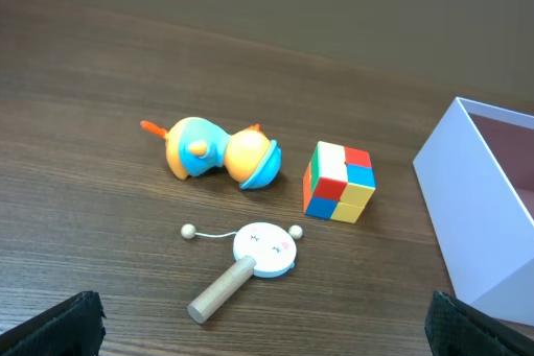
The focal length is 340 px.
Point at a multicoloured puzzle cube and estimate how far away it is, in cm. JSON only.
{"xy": [339, 181], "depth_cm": 28.1}
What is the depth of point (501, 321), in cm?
27.4
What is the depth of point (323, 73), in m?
0.53
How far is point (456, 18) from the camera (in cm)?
54.1
